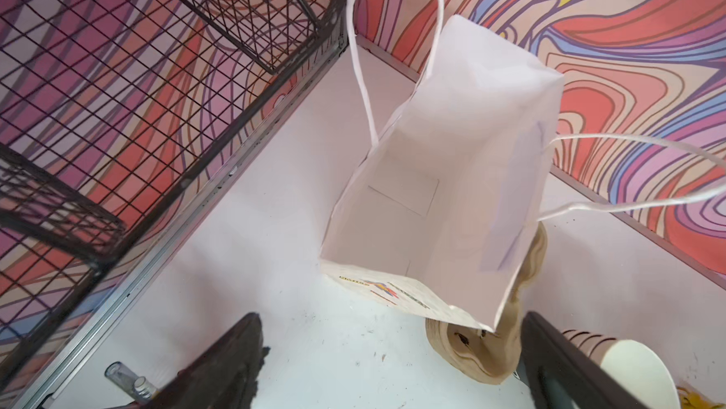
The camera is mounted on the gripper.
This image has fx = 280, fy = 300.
Question: How much does the wrist need to advance for the fingertips to be even with the bag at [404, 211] (mm)?
Answer: Approximately 314 millimetres.

Question: Where does the bag sit laterally compared with the fingertips (mm)?
Answer: Right by 23 millimetres.

